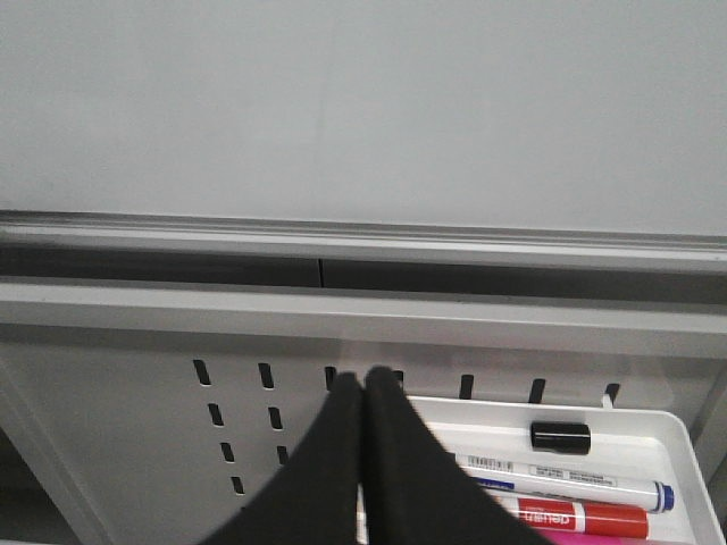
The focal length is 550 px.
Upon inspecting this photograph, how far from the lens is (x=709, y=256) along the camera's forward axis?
0.802 feet

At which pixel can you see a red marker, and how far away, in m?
[579,519], 0.284 m

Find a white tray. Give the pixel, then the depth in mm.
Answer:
[682,455], 304 mm

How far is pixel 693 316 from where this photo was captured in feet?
0.913

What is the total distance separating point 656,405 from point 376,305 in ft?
0.594

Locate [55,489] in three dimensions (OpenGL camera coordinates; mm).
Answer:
(-241, -177, -432)

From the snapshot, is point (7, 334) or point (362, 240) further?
point (7, 334)

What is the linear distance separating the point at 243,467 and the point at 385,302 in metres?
0.214

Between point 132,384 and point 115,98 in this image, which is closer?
point 115,98

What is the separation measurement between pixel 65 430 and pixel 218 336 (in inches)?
6.37

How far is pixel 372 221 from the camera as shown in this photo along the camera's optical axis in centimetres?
25.5

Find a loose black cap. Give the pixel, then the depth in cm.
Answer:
(559, 436), 31.9 cm

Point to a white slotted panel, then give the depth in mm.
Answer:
[115, 432], 396 mm

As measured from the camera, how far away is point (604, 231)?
248mm

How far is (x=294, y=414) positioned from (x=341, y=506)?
0.325m

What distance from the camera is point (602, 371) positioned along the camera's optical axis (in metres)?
0.317

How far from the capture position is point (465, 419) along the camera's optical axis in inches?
13.22

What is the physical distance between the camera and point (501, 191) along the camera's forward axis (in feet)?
0.785

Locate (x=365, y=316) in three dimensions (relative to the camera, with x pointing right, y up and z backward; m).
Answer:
(-0.001, -0.029, -0.286)

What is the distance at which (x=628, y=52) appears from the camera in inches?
8.01
